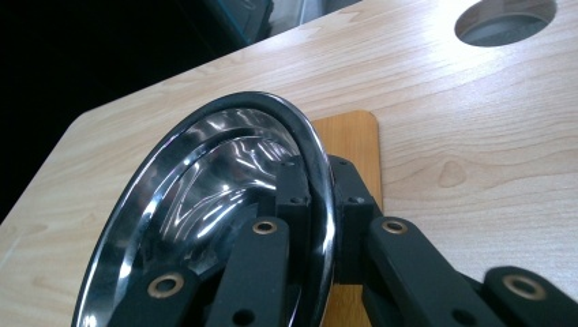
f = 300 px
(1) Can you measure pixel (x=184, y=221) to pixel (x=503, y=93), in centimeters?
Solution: Just about 18.6 centimeters.
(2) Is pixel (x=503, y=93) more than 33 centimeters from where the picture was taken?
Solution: Nope.
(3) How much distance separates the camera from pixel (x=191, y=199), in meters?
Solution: It's roughly 0.171 meters from the lens.
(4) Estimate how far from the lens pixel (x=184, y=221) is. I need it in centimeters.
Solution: It's roughly 16.9 centimeters from the lens.
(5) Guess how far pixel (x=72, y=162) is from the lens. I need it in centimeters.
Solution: Maybe 37.2 centimeters.
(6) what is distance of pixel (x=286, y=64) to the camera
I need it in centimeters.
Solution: The depth is 26.4 centimeters.
